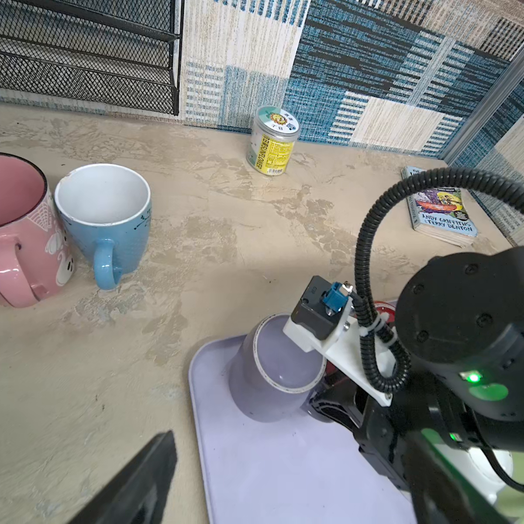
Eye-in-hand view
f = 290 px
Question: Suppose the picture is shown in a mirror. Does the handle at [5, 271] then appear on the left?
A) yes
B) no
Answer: B)

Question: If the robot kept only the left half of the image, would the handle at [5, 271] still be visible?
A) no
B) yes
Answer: B)

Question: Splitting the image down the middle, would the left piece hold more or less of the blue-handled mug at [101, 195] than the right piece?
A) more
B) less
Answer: A)

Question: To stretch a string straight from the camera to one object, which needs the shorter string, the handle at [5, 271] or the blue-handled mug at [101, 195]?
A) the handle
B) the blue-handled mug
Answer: A)

